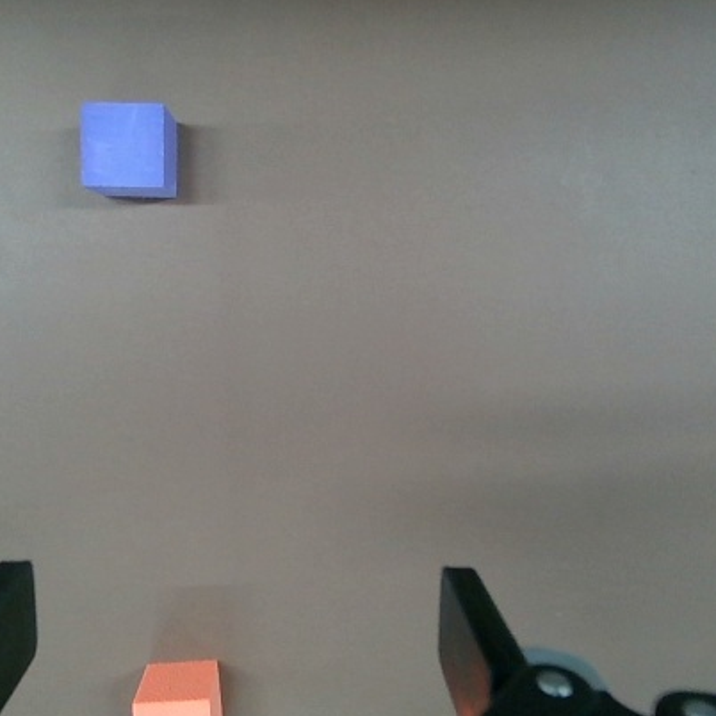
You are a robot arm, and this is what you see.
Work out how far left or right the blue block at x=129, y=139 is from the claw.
For the blue block at x=129, y=139: 100 millimeters to the left.
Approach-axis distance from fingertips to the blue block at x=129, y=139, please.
About 346 millimeters, forward only.
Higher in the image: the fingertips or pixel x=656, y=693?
The fingertips are higher in the image.
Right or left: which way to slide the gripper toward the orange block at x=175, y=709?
My answer: left.
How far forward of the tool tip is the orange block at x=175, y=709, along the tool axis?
Approximately 332 millimeters.
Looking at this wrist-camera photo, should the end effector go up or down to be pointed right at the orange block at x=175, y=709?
That's a move down.
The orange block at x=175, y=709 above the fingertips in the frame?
No.
